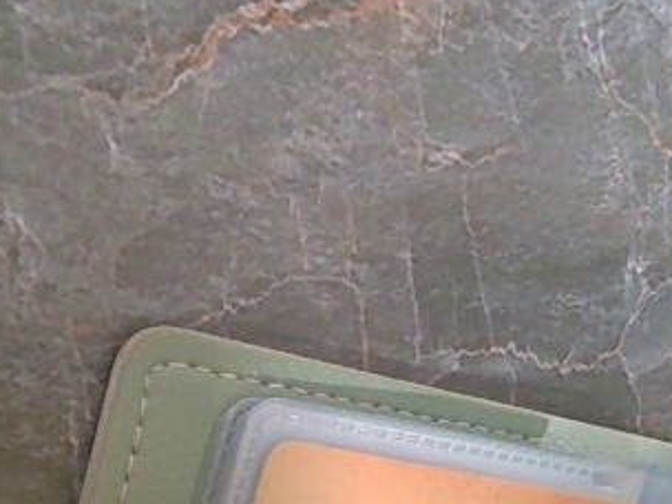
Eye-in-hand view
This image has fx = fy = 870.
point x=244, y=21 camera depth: 8.8 cm
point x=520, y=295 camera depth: 11.2 cm
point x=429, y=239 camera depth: 10.4 cm
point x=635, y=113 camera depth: 11.8 cm
